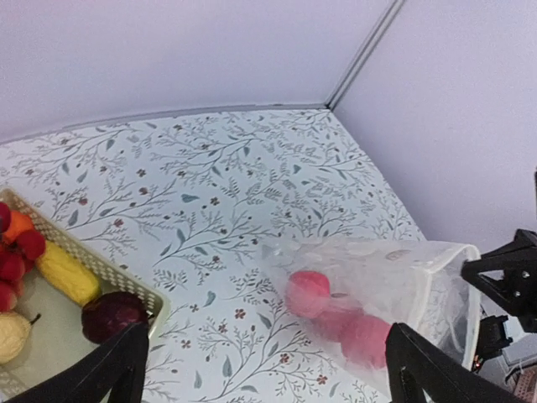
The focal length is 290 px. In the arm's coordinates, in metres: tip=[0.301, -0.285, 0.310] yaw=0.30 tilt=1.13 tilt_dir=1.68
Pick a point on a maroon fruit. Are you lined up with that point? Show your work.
Maroon fruit: at (109, 314)
Where the gripper would land if lowered vertically: (177, 367)
Gap right in the image ≈ -0.090 m
Gap up in the image ≈ 0.043 m
Image right, in the arm's axes = (cos(yaw), sin(yaw)) = (cos(0.30), sin(0.30)) = (0.955, 0.296)
Image up, in the arm's axes = (-sin(yaw), cos(yaw)) = (-0.296, 0.955)
Move = gap right · image right + gap up · image up = -0.090 · (0.955, 0.296) + 0.043 · (-0.296, 0.955) = (-0.099, 0.014) m
Goal = tip + move = (0.301, -0.285) + (-0.099, 0.014) = (0.202, -0.271) m
Distance to move = √((-0.099)² + 0.014²) = 0.100 m
Lined up (within 0.02 m)? 0.100 ≥ 0.02, so no
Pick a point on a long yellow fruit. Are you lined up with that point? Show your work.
Long yellow fruit: at (62, 270)
Where the gripper would land if lowered vertically: (177, 367)
Gap right in the image ≈ -0.170 m
Gap up in the image ≈ 0.087 m
Image right, in the arm's axes = (cos(yaw), sin(yaw)) = (cos(0.30), sin(0.30)) = (0.955, 0.296)
Image up, in the arm's axes = (-sin(yaw), cos(yaw)) = (-0.296, 0.955)
Move = gap right · image right + gap up · image up = -0.170 · (0.955, 0.296) + 0.087 · (-0.296, 0.955) = (-0.188, 0.033) m
Goal = tip + move = (0.301, -0.285) + (-0.188, 0.033) = (0.113, -0.252) m
Distance to move = √((-0.188)² + 0.033²) = 0.191 m
Lined up (within 0.02 m)? 0.191 ≥ 0.02, so no
